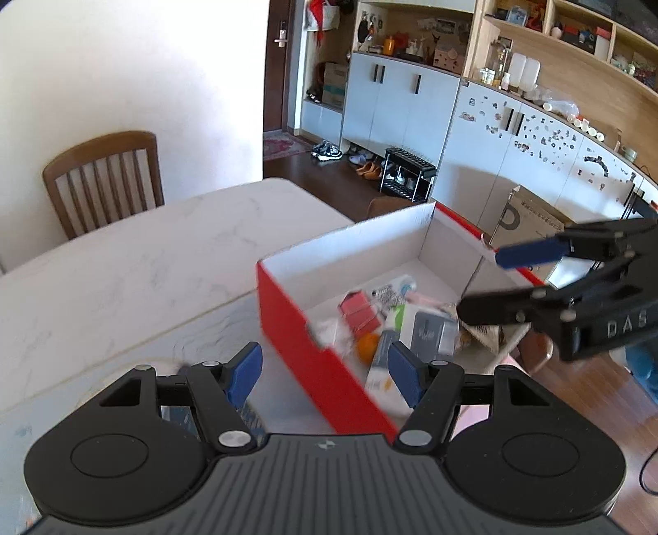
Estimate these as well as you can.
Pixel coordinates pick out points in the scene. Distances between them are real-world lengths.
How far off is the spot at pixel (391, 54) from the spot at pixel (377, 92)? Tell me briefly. Best guess: 1.2 feet.
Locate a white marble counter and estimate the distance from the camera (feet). (135, 267), 1.3 feet
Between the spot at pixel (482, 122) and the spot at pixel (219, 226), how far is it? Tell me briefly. Approximately 5.7 feet.
